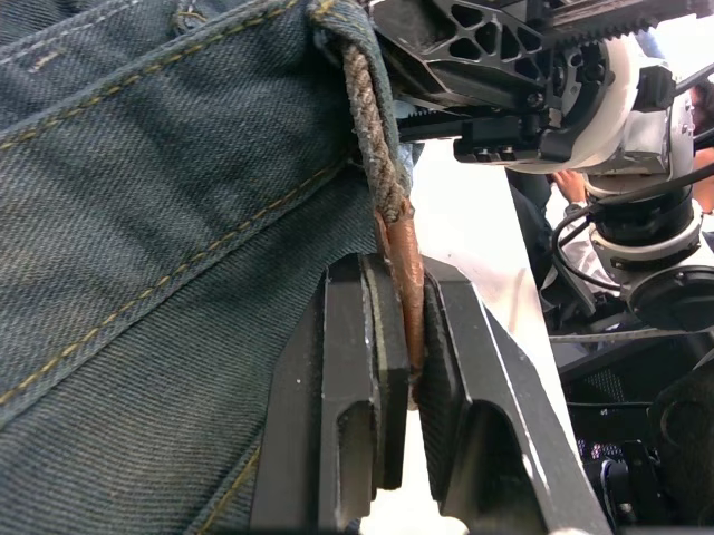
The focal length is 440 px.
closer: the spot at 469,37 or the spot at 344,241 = the spot at 469,37
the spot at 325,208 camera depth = 11.2 cm
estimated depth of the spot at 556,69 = 12.1 cm
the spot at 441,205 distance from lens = 28.6 cm
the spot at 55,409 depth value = 7.5 cm
